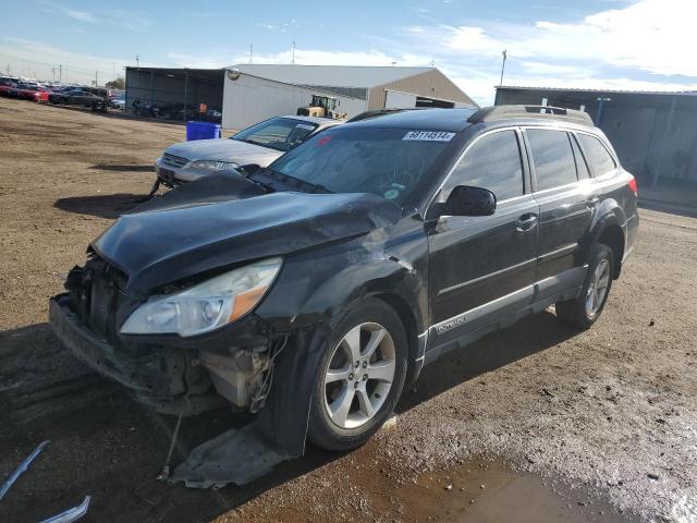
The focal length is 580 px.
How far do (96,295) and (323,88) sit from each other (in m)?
47.5

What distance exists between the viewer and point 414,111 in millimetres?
4738

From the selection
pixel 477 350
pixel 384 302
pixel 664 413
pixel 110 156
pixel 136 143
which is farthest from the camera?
pixel 136 143

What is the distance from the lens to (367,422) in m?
3.21

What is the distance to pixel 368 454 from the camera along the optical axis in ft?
10.6

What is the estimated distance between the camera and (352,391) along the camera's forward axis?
10.1ft

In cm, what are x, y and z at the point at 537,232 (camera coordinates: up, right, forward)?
(21, 139, 424)

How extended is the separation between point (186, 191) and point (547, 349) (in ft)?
10.7

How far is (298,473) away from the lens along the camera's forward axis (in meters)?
3.00

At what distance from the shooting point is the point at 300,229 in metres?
2.88

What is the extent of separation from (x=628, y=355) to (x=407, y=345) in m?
2.70

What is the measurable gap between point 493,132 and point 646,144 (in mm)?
28557

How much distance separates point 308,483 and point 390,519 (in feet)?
1.50

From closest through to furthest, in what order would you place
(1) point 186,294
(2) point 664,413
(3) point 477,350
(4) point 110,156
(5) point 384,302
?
(1) point 186,294 < (5) point 384,302 < (2) point 664,413 < (3) point 477,350 < (4) point 110,156

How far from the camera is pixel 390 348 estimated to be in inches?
127

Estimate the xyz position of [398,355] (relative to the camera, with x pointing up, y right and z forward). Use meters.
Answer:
(-0.53, 0.28, 3.26)

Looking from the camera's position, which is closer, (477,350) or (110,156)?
(477,350)

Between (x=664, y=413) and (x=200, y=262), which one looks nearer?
(x=200, y=262)

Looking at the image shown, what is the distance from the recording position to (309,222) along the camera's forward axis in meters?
2.95

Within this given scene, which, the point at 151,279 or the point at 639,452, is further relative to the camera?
the point at 639,452

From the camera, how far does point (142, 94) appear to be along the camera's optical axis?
52969mm

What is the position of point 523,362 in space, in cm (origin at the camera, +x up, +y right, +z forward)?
(-82, 142, 468)

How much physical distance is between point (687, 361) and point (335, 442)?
3.58m
